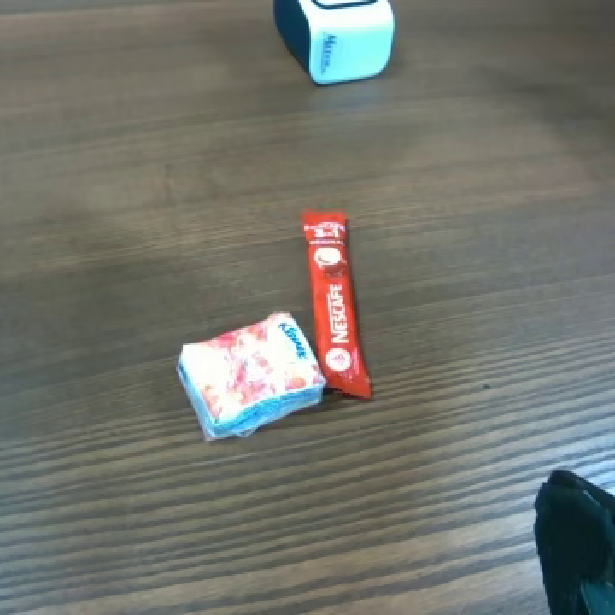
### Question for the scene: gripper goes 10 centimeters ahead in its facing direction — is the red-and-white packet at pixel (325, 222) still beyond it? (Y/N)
Y

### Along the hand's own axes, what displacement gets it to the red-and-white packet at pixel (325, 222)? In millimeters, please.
right by 53 millimeters / down by 50 millimeters / forward by 322 millimeters

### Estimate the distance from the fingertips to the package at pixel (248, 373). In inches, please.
8.2 inches

